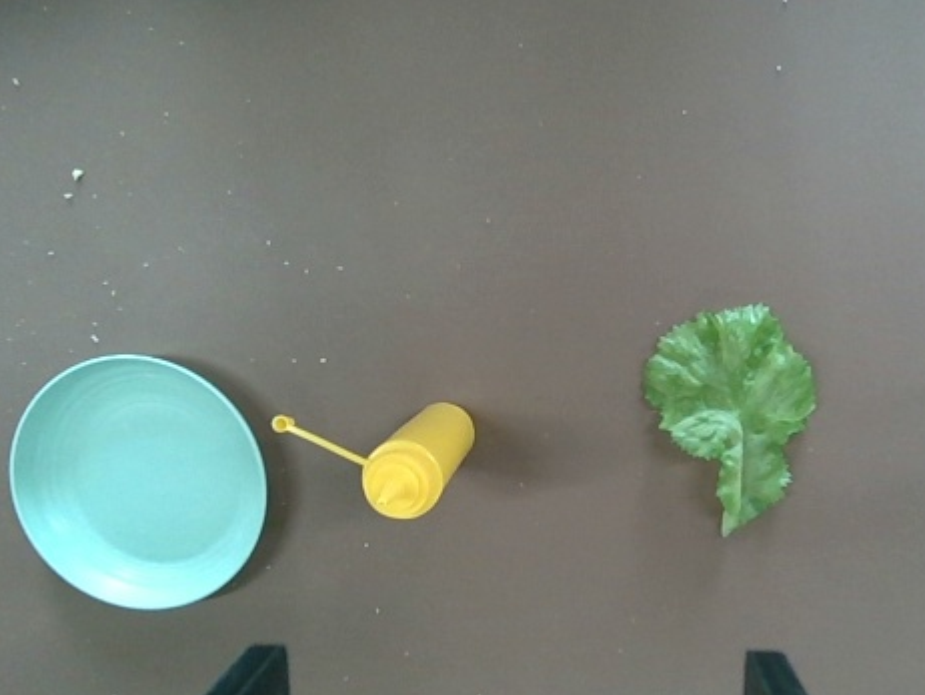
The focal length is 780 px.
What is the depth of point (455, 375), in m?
0.586
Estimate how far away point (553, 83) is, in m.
0.553
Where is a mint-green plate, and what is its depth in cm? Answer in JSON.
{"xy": [137, 463], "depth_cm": 59.8}
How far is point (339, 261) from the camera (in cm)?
57.6
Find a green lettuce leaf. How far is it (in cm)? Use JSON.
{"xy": [727, 387], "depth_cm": 57.0}
